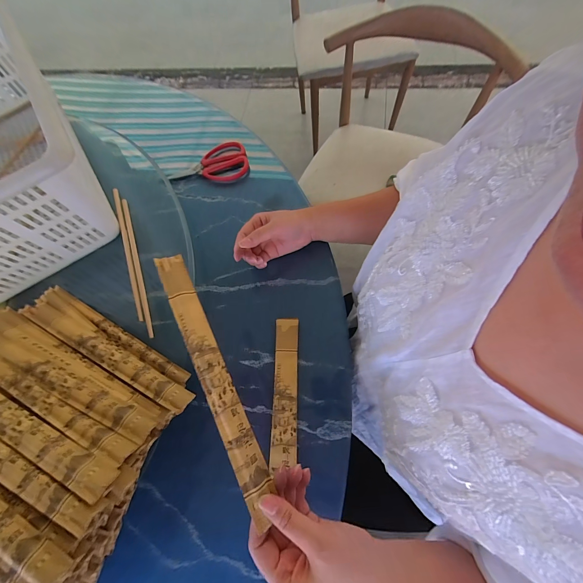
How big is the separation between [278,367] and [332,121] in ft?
5.71

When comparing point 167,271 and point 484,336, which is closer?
point 484,336

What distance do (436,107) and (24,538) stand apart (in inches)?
86.03

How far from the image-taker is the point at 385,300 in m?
0.32

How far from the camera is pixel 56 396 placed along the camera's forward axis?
319 millimetres

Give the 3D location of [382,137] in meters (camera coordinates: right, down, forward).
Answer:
(0.305, -0.515, 0.972)

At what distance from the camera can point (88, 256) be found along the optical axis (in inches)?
19.13

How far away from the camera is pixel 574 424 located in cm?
16.3

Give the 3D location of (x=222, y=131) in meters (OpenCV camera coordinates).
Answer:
(-0.212, -0.492, 0.891)

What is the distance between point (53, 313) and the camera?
0.40 meters

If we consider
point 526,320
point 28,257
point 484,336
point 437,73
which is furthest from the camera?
point 437,73

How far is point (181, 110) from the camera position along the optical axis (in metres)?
0.98

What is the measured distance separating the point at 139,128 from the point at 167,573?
43.55 inches

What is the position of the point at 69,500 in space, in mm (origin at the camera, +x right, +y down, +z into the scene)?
(-195, 183, 254)

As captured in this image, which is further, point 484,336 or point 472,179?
point 472,179

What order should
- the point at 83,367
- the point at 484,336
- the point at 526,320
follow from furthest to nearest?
the point at 83,367 → the point at 484,336 → the point at 526,320

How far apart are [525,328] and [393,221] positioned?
18.3 centimetres

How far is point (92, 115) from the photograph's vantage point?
0.99 m

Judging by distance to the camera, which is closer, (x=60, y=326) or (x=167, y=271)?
(x=167, y=271)

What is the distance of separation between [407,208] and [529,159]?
116 mm

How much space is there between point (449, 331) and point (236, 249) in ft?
0.92

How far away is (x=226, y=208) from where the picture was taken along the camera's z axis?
0.53m

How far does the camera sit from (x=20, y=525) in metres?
0.24
